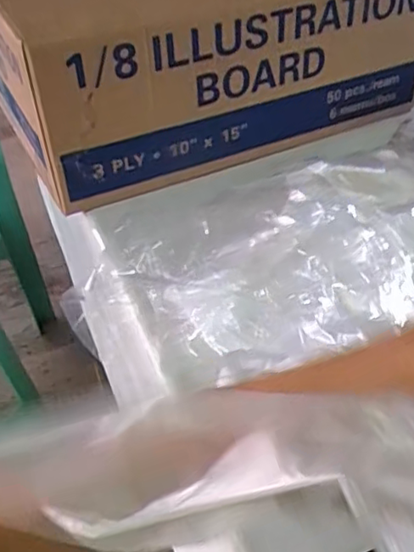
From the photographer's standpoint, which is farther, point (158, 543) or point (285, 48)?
point (285, 48)

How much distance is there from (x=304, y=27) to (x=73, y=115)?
0.966ft

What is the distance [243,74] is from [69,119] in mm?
214

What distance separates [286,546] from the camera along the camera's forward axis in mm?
410

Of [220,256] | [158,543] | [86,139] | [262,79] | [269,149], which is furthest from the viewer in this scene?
[269,149]

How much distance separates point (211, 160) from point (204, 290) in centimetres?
27.8

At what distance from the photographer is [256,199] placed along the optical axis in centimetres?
57.3

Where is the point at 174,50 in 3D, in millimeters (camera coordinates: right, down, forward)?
(-35, -240, 651)

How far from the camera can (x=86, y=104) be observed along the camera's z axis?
2.077 feet

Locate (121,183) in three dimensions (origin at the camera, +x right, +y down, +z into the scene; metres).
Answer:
(-0.100, -0.108, 0.727)

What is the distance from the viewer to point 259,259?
1.972 ft

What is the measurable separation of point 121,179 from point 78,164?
6.2cm

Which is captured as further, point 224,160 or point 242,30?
point 224,160

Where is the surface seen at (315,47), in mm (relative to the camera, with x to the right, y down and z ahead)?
(132, -278, 742)

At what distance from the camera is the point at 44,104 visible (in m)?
0.622

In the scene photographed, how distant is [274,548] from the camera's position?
411mm

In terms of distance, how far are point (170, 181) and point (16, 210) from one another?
113.6cm

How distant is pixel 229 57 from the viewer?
690 mm

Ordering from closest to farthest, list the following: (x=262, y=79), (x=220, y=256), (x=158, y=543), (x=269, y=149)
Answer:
1. (x=158, y=543)
2. (x=220, y=256)
3. (x=262, y=79)
4. (x=269, y=149)

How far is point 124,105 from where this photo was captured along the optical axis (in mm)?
661

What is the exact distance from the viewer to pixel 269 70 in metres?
0.729

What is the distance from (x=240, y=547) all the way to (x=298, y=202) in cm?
34.5

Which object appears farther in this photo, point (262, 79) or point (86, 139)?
point (262, 79)
